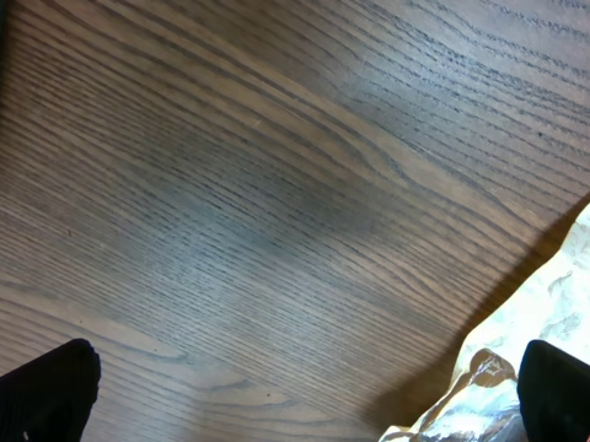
Estimate the camera's range to the surface at [278, 48]. In cm, please. A rough figure will do.
=> Measured from the camera, the surface at [278, 48] is 16 centimeters away.
Length of the straight line joining the surface at [305, 368] and the surface at [525, 193] in cm? A rough figure will do.
=> The direct distance between the surface at [305, 368] and the surface at [525, 193] works out to 15 centimeters.
Is the gap between the camera and the surface at [305, 368] smaller than 60 centimeters? Reply YES or NO.
=> YES.
is the surface at [59, 330] further away than 10 centimeters from cam
Reply YES or NO.
=> YES.
